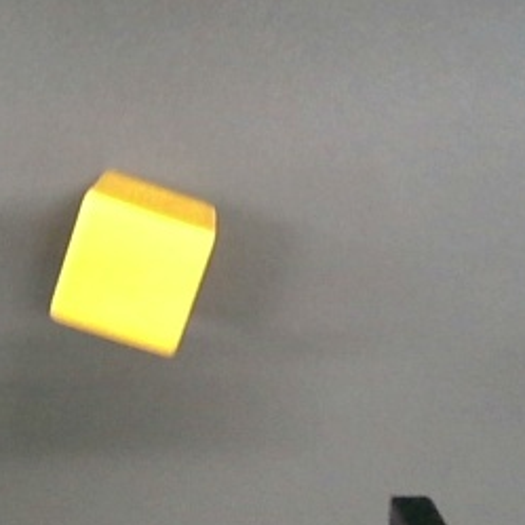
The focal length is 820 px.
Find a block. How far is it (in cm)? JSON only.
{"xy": [142, 243], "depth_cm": 29.4}
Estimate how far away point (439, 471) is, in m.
0.37
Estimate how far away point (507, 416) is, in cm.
36.1
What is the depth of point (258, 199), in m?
0.34
